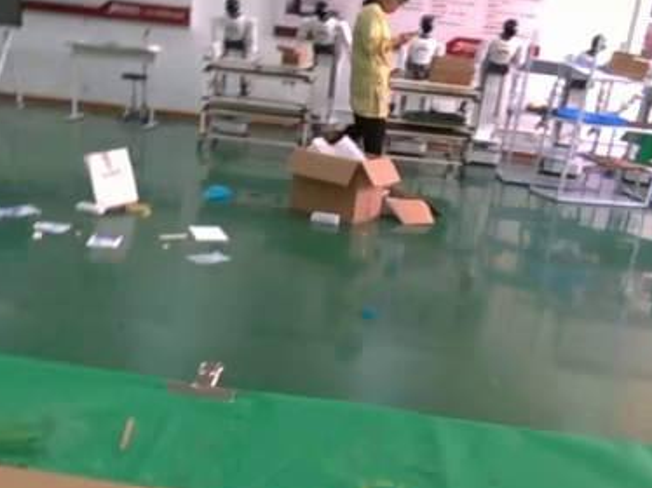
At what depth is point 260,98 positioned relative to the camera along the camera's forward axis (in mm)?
6897

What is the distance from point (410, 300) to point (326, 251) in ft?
2.483

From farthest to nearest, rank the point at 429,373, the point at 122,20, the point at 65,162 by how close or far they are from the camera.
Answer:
the point at 122,20, the point at 65,162, the point at 429,373

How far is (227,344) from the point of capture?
2687 mm

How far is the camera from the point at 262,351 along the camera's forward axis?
2675mm

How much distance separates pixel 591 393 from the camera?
8.983ft

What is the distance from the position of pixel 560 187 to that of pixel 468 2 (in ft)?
6.420

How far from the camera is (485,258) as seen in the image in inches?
171.83

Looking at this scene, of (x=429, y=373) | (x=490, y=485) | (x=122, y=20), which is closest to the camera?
(x=490, y=485)

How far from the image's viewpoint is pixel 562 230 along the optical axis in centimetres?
529.6

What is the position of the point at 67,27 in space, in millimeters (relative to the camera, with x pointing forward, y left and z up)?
(6640, 2486, 2079)

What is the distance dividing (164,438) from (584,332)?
10.224 ft

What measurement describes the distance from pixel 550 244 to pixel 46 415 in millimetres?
4617

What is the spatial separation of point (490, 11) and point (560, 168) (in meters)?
1.613

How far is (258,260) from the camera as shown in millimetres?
3745

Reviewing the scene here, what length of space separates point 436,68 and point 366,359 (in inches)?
175.86

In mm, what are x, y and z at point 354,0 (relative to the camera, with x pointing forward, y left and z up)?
(6641, -269, 2292)

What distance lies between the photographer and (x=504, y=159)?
6.767 m

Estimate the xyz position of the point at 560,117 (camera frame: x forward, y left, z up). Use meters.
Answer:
(6.198, -2.081, 1.116)

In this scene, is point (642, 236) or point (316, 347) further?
point (642, 236)

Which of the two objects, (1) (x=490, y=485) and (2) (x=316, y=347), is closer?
(1) (x=490, y=485)

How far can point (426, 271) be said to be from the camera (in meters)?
3.972

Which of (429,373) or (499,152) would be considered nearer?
(429,373)
